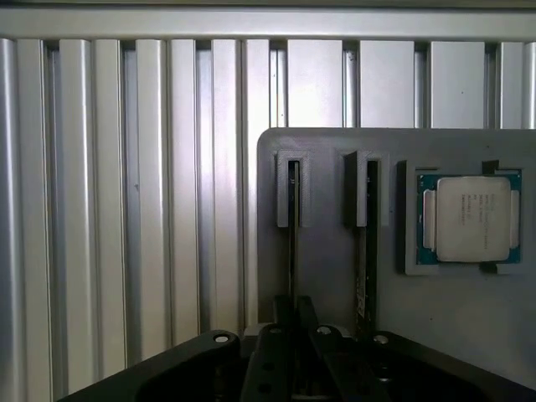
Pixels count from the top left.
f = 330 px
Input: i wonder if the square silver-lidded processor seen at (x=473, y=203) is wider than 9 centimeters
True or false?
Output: False
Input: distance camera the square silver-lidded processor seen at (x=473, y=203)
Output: About 158 millimeters
